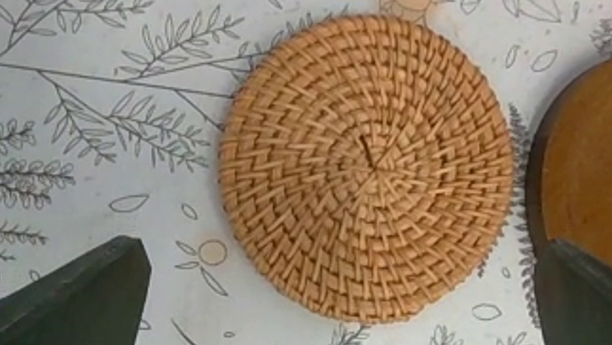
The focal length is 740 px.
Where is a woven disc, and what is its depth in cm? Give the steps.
Position in the image: (366, 152)
Opposite edges: (262, 272), (471, 62)
Apparent size = sqrt((471 - 262)**2 + (272 - 62)**2) = 296 px
Physical size ~ 9.7 cm
Distance = focal length * physical size / apparent size = 740 * 9.7 / 296 = 24.2 cm
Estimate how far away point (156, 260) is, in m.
0.22
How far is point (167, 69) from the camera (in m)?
0.23
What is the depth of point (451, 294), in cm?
24.8
